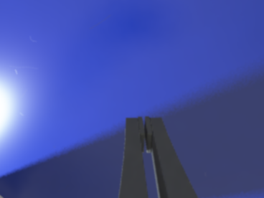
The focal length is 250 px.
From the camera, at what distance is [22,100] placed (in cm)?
23.1

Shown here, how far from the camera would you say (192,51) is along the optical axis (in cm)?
21.6

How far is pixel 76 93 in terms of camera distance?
0.753 ft

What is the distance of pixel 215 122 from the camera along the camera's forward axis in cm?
24.5

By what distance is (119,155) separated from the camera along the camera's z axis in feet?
0.854

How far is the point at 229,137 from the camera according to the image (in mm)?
253

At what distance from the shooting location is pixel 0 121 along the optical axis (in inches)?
9.45

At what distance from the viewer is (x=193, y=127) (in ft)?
0.811

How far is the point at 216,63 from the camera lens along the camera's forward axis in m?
0.220
